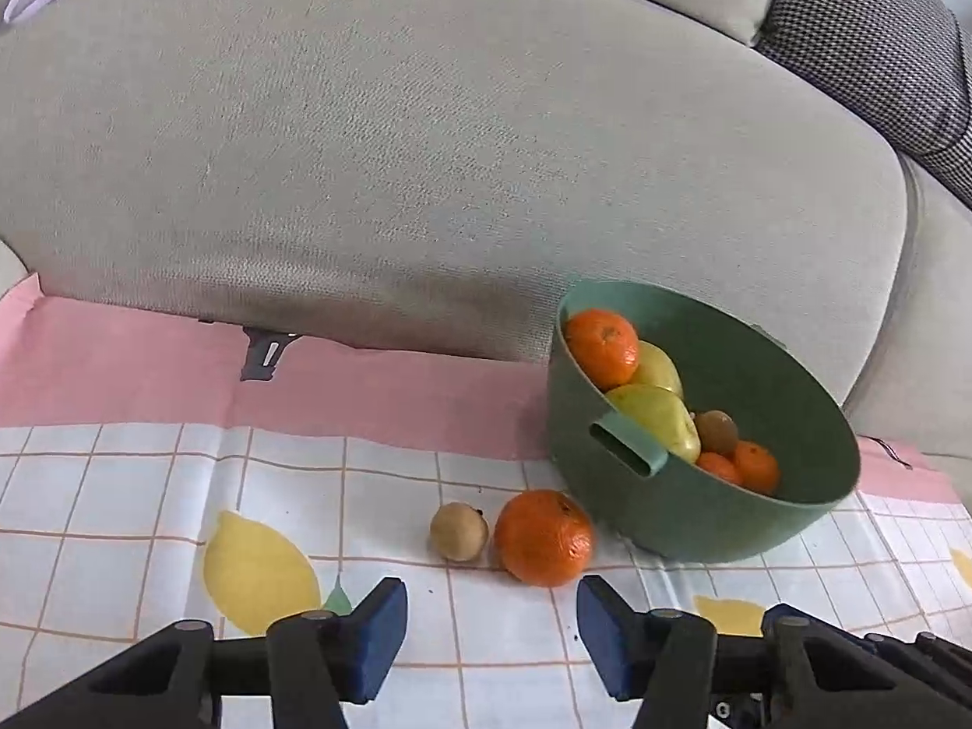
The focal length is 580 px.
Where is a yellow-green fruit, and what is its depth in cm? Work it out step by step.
Location: (659, 411)
Opposite edges: (626, 385), (700, 445)
Apparent size = sqrt((700 - 626)^2 + (445 - 385)^2) = 95 px
Actual size ≈ 5.0 cm
Distance from the camera = focal length * actual size / apparent size = 580 * 5.0 / 95 = 30.5 cm
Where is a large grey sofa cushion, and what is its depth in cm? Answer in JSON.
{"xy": [369, 140], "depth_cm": 31.9}
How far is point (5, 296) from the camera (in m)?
0.29
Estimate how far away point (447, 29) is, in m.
0.30
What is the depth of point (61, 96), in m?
0.25
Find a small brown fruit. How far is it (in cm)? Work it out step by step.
Location: (459, 530)
Opposite edges: (459, 502), (459, 561)
Apparent size = 561 - 502 = 59 px
Actual size ≈ 2.6 cm
Distance from the camera = focal length * actual size / apparent size = 580 * 2.6 / 59 = 25.6 cm
